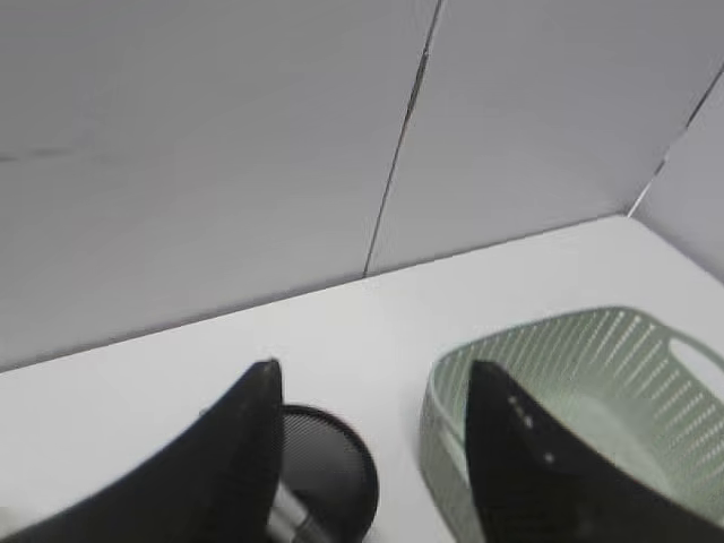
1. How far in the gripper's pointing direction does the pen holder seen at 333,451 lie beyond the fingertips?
12.2 centimeters
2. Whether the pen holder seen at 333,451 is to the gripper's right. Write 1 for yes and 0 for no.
0
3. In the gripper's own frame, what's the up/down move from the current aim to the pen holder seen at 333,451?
down: 11.7 centimeters
